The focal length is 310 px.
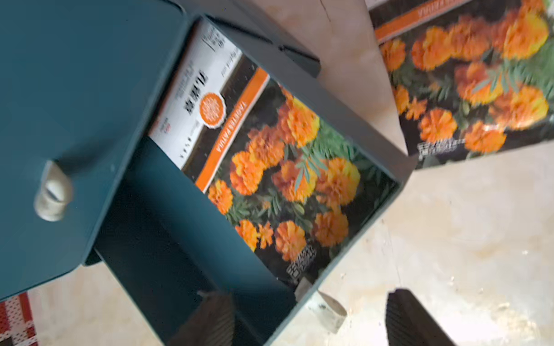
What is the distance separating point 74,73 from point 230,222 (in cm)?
13.1

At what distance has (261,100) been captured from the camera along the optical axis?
0.19 m

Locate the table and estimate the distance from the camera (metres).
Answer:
(526, 251), 0.206 metres

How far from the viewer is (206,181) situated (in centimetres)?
23.1

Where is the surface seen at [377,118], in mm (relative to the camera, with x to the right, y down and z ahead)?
(86, -43, 249)

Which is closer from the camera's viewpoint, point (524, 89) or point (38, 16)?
point (38, 16)

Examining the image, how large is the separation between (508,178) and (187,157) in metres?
0.23

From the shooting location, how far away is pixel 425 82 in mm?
223

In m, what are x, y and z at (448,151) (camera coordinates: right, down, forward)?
(0.131, -0.016, 0.222)

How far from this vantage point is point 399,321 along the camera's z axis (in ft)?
0.28

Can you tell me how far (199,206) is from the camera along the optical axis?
0.823ft

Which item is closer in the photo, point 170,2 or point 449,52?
point 170,2

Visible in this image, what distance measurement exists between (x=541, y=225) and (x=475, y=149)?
0.207 ft

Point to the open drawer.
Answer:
(159, 233)

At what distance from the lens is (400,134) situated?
0.24 m

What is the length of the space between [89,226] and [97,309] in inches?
16.75

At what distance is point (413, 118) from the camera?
233 mm

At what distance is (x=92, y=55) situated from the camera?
127mm

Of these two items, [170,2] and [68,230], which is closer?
[170,2]
